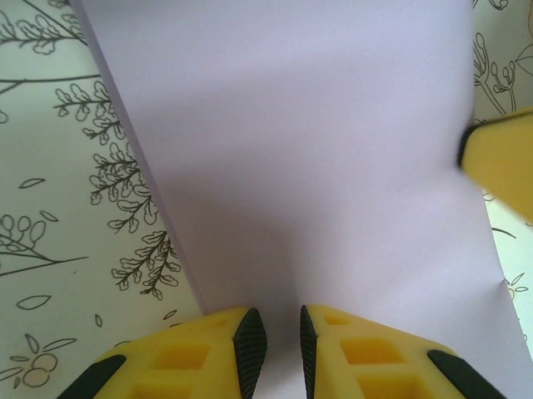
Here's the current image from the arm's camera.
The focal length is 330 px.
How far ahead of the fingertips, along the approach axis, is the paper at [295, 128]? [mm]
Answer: 16
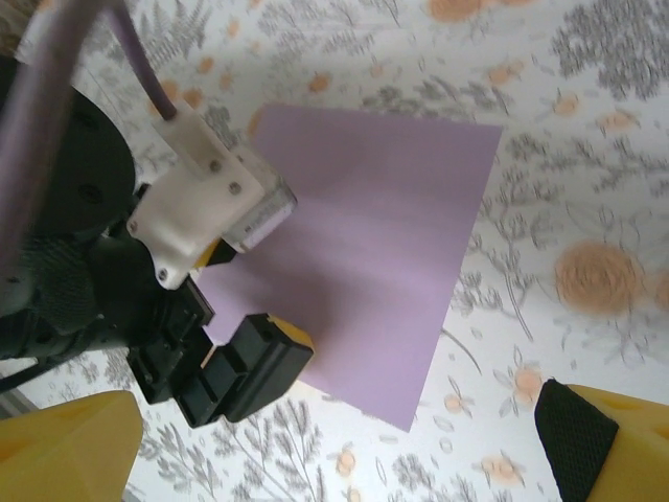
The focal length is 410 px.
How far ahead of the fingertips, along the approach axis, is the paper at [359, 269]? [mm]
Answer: 174
